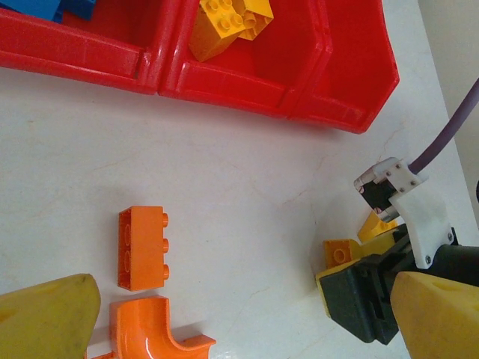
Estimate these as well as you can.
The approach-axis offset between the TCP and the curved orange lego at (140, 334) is 4.8 cm.
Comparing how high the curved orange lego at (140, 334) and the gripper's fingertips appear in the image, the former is lower.
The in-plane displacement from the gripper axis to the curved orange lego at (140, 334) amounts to 6.2 cm left and 8.8 cm down.
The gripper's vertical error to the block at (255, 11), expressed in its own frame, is 9.2 cm up.
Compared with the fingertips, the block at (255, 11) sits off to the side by 1.0 cm right.
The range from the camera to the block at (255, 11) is 24.4 cm.
